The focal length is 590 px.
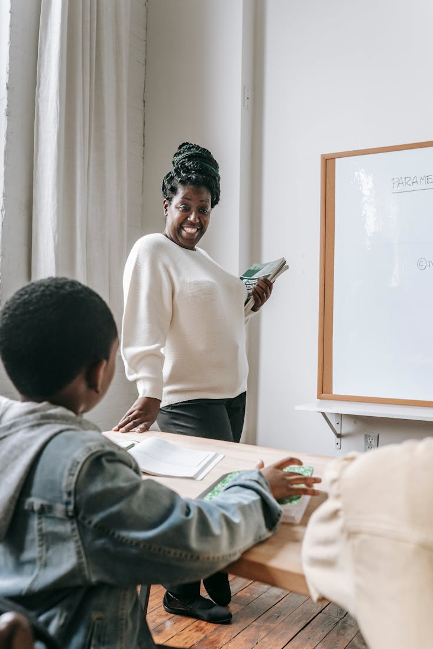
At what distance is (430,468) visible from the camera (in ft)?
1.94

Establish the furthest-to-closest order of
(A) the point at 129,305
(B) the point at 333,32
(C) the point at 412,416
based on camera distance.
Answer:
(B) the point at 333,32 → (C) the point at 412,416 → (A) the point at 129,305

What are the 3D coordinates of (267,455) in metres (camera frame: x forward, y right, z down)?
(1.37, 0.12, 0.30)

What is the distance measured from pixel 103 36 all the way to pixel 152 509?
2.51m

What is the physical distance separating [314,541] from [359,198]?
2122mm

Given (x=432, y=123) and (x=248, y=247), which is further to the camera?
(x=248, y=247)

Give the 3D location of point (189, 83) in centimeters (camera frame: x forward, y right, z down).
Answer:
(304, -14, -124)

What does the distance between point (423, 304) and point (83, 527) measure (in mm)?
2050

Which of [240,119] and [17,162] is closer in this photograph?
[17,162]

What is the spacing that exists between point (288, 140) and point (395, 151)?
1.82ft

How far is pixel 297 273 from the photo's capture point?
281 cm

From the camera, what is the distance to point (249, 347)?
2.94m

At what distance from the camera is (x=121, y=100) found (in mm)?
2810

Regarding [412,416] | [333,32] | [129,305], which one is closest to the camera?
[129,305]

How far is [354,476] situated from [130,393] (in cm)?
246

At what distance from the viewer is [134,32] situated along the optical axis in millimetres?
3121

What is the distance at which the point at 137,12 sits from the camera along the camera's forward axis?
3.14 m

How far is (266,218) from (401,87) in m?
0.83

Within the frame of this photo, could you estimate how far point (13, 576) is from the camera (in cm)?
74

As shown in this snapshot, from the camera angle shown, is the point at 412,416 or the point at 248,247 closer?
the point at 412,416

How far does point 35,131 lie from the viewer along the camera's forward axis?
2412mm

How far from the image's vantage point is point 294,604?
208cm

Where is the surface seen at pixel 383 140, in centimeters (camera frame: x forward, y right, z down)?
(261, 74, -81)
